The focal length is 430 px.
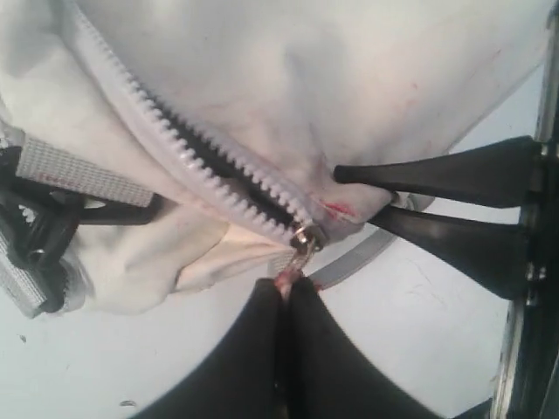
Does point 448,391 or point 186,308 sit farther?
point 448,391

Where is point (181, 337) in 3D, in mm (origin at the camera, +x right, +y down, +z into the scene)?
(-69, 105, 309)

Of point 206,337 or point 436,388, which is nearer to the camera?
point 206,337

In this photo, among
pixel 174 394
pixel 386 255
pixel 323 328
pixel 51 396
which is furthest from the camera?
pixel 386 255

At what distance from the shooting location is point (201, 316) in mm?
314

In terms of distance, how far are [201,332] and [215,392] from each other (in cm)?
26.4

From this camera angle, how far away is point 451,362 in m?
0.44

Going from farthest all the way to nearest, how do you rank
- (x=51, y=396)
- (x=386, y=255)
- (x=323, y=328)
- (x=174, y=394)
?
1. (x=386, y=255)
2. (x=51, y=396)
3. (x=323, y=328)
4. (x=174, y=394)

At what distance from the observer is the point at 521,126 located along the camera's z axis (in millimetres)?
443

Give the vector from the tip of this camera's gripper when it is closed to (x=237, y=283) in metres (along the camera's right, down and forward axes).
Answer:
(-0.032, 0.038, 0.203)

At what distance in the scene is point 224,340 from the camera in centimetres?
8.4

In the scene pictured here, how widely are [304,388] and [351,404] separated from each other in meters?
0.01

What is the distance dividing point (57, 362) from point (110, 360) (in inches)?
1.25

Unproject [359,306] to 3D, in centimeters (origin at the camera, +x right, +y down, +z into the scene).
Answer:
(7.1, 10.2, 37.8)

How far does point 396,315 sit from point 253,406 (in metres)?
0.37

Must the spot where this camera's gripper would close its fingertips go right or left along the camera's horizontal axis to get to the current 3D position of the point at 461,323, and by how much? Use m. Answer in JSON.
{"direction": "right", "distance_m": 0.184}

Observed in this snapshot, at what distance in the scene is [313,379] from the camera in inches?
2.80

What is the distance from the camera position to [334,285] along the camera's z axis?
35.7 centimetres

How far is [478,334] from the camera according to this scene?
453mm

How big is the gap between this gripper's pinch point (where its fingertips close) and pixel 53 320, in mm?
214

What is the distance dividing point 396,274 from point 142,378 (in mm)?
229

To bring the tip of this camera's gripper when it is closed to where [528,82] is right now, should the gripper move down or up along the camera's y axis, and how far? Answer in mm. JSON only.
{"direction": "up", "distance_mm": 141}

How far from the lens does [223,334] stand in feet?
1.06

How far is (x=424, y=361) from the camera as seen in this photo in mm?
419

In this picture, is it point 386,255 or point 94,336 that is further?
point 386,255

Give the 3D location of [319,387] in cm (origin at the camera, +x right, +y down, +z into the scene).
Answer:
(0.6, 3.1, 6.8)
